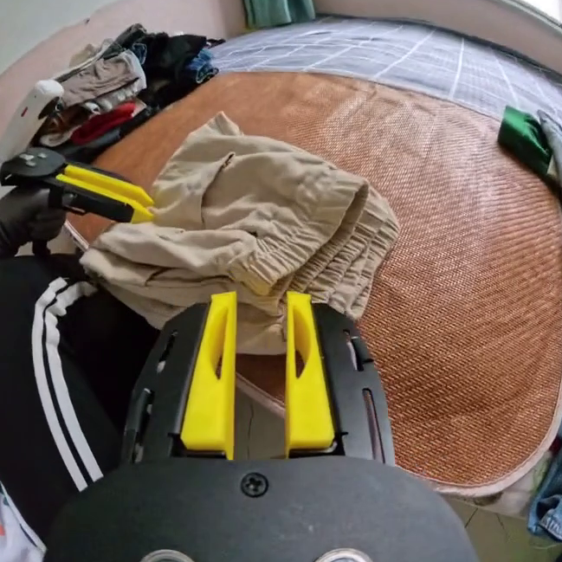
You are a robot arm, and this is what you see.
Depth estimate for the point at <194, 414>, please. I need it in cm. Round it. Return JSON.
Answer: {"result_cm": 6}
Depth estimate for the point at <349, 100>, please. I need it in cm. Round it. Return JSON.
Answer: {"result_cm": 39}
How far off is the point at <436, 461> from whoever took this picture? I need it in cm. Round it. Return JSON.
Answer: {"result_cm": 14}
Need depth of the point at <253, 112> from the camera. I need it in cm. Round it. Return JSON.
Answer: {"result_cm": 42}
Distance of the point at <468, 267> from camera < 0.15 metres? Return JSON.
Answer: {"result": false}
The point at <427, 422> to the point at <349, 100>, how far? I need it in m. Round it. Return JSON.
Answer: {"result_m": 0.52}
